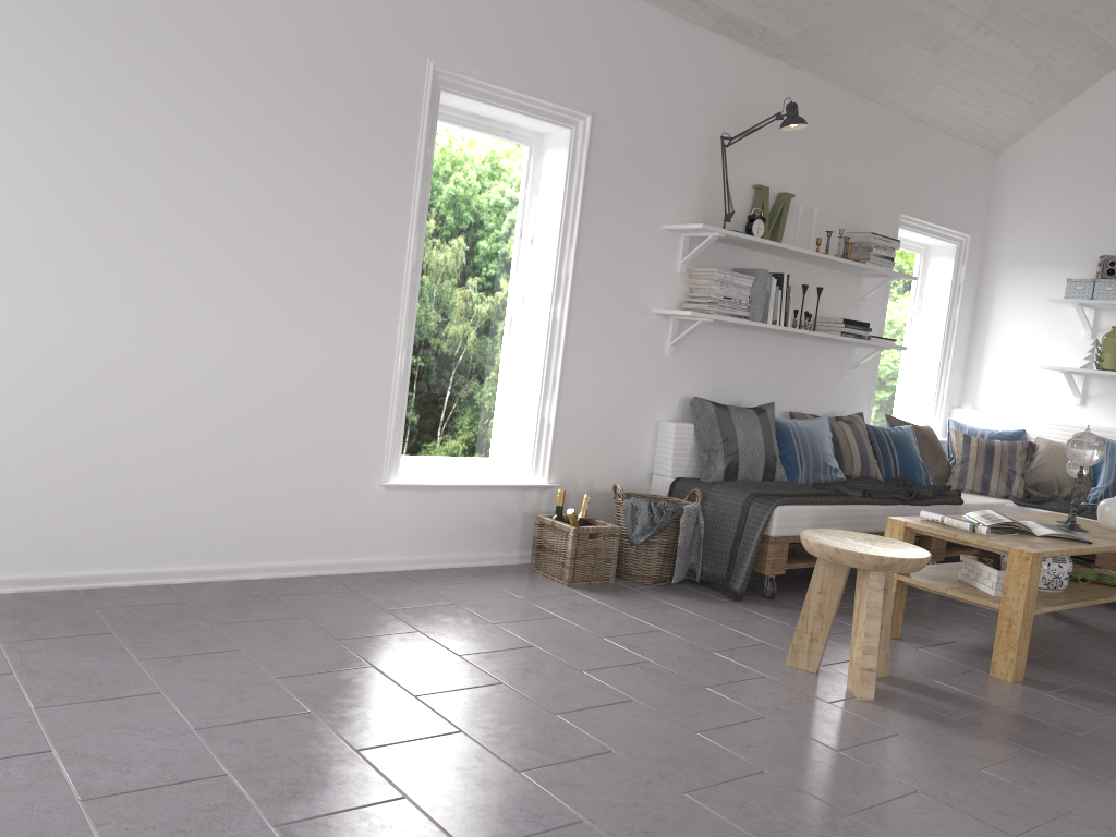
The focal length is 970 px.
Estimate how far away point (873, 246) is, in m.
5.562
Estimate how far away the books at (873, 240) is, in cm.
558.3
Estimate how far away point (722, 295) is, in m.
4.896
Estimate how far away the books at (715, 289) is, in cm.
491.6
